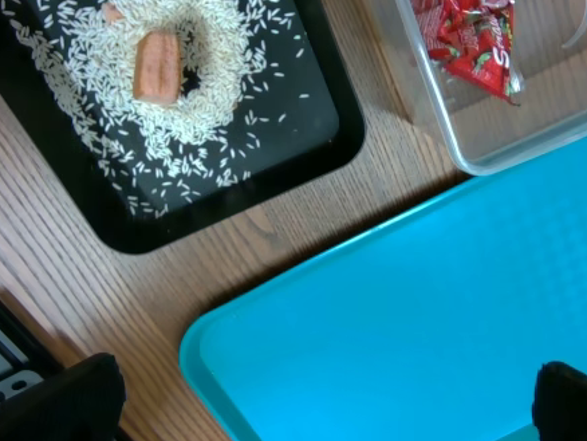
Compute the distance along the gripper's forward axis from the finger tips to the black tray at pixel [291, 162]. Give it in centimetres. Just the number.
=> 23.2
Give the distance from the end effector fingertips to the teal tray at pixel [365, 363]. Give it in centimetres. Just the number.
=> 31.0
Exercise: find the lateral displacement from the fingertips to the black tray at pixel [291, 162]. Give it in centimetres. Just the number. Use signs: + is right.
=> -2.8
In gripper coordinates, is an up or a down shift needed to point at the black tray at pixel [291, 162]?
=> down
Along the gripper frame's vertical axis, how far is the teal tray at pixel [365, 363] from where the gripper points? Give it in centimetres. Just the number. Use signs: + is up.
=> -21.2
